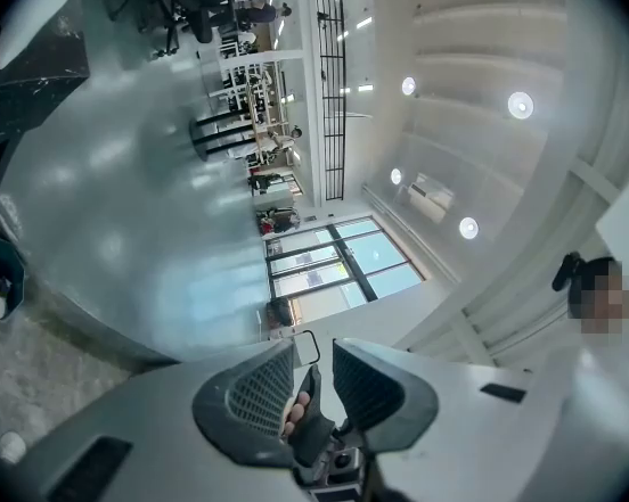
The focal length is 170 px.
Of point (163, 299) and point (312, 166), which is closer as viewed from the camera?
point (163, 299)

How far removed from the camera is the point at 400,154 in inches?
228.97

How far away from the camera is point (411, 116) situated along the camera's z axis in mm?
4872

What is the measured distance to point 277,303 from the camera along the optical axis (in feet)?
12.795

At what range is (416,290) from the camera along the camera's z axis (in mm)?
4199

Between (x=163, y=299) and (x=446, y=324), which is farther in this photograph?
(x=446, y=324)

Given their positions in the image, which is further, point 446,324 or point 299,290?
point 299,290

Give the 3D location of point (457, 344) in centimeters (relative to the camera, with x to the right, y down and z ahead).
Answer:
(204.7, 132.0, 185.3)

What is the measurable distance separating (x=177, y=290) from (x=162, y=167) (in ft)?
3.185

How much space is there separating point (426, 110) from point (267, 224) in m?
6.799

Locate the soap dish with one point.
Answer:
[39,13]

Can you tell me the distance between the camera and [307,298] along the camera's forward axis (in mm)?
4678

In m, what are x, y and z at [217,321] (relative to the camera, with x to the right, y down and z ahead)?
(-0.952, 0.687, 1.477)

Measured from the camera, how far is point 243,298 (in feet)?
8.302

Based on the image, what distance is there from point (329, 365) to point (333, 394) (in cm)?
57.2

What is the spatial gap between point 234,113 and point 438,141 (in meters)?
5.844

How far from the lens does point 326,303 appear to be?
455.5 cm

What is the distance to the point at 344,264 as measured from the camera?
5.380 meters
